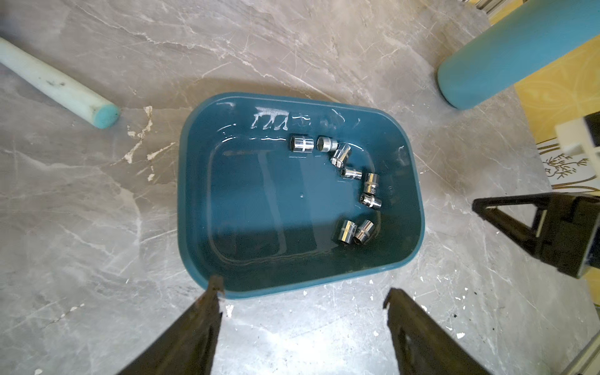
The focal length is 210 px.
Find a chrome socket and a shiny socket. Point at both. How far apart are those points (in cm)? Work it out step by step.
Chrome socket: pixel (301, 142), depth ≈ 25.0 cm
Shiny socket: pixel (365, 231), depth ≈ 25.9 cm
Offset across the image ≈ 12.8 cm
Depth offset = 25.9 − 25.0 = 0.9 cm
Straight-line distance = √(offset across the image² + depth offset²) = √(12.8² + 0.9²) = 12.8 cm
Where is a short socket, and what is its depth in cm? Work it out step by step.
Pixel: (367, 199)
Edges: (360, 196), (381, 206)
Size in pixels = √((381 − 360)² + (206 − 196)²) = 23 px
Actual size ≈ 3.1 cm
Depth = focal length × actual size / size in pixels = 210 × 3.1 / 23 = 28.3 cm
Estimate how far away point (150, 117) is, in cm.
21.9
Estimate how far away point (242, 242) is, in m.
0.222
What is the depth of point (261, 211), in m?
0.235
